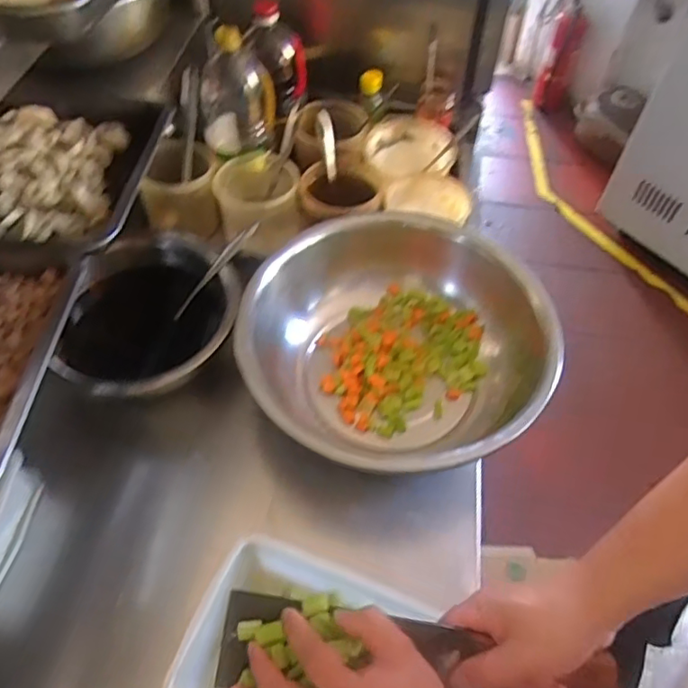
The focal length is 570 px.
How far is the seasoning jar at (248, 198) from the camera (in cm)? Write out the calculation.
Edges: (257, 151), (257, 254)
True size: about 16.6 cm
Size in pixels = 254 - 151 = 103 px
Distance = focal length * true size / size in pixels = 570 * 16.6 / 103 = 91.9 cm
